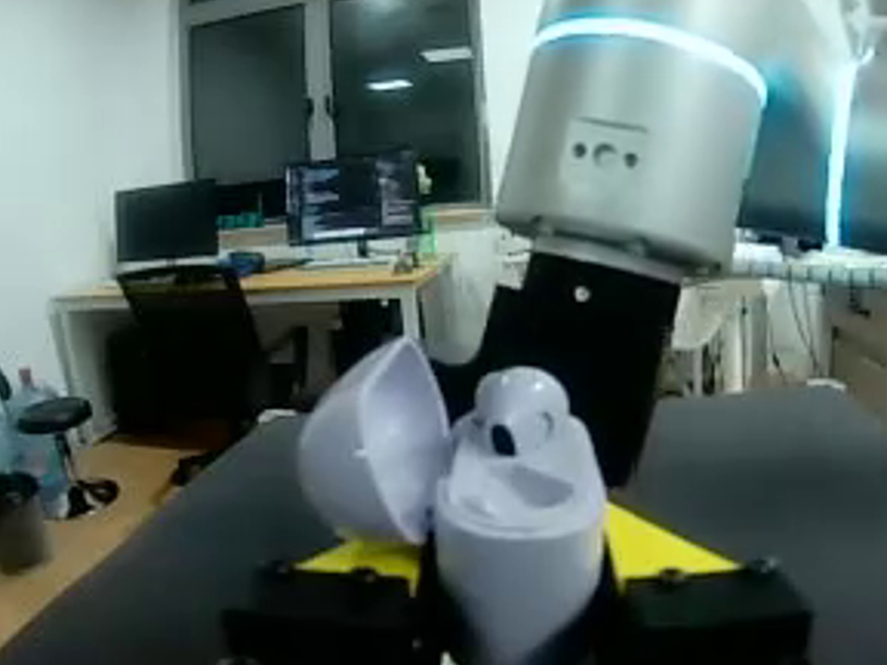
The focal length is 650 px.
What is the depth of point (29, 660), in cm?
26.2
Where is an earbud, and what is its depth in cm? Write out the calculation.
Location: (518, 404)
Endpoints: (503, 371), (540, 445)
Apparent size = sqrt((540 - 503)**2 + (445 - 371)**2) = 83 px
Physical size ~ 1.3 cm
Distance = focal length * physical size / apparent size = 650 * 1.3 / 83 = 10.2 cm
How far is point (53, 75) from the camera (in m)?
2.28
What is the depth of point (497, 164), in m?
2.91
